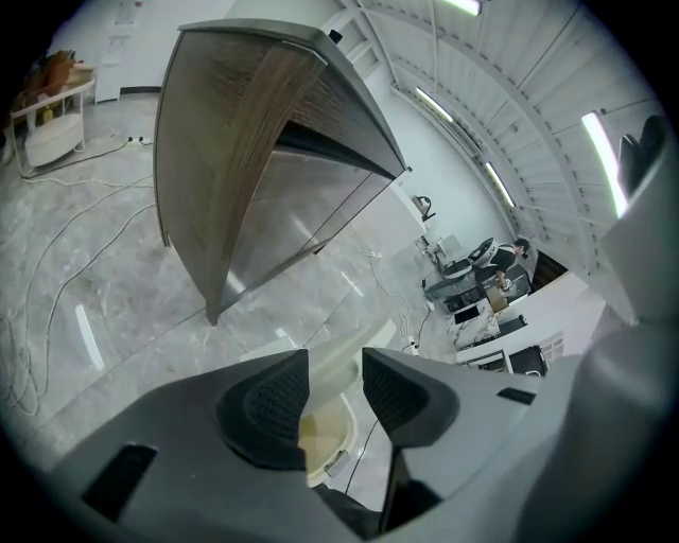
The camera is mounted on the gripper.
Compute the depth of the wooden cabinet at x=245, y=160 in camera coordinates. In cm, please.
10.6
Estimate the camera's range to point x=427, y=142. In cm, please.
335.0
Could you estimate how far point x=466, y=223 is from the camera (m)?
3.807
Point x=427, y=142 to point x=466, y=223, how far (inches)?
101.1
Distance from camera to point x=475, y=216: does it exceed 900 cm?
No.
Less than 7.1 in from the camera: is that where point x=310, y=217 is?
No.
